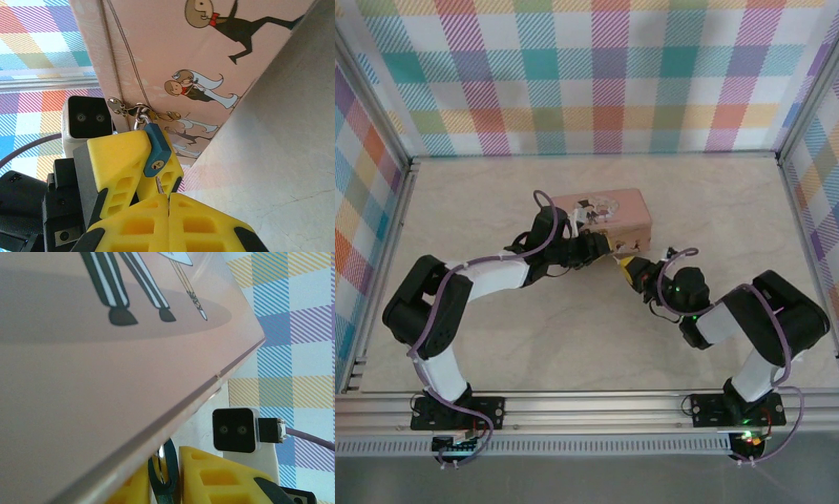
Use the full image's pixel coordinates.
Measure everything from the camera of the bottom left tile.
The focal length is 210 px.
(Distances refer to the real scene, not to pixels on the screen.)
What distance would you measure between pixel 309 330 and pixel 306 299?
81mm

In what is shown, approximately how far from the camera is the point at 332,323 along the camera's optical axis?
1.660 feet

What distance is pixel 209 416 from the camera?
0.46m

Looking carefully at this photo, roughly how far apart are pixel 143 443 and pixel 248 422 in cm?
15.8

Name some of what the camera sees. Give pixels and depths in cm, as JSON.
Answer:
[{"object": "padlock", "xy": [172, 464], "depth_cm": 7.7}]

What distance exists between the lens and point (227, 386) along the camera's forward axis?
589mm

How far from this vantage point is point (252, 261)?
579mm

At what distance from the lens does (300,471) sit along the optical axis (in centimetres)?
58.5

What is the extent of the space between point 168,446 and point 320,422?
632mm

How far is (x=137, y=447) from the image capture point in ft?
0.20

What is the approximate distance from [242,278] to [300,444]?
0.50m

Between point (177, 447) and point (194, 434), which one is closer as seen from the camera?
point (177, 447)

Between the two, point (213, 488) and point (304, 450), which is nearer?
point (213, 488)

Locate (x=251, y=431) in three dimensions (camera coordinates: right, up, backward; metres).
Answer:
(0.080, -0.048, -0.189)

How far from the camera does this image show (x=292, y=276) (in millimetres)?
535

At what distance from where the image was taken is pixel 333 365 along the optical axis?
516 millimetres

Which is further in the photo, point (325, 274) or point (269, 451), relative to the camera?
point (325, 274)

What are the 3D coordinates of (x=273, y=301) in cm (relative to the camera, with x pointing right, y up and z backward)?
(30.3, 21.5, -56.5)
